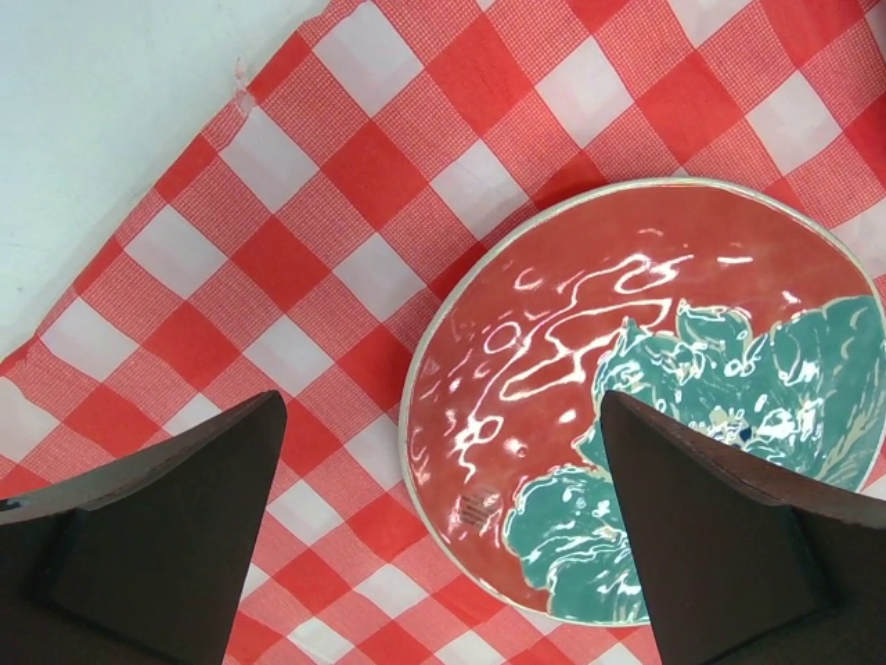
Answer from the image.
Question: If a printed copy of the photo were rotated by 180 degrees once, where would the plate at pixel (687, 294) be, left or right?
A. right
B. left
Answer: B

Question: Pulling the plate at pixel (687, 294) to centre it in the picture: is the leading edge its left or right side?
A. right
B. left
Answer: B

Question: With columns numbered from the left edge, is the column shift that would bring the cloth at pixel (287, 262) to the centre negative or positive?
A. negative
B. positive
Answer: B

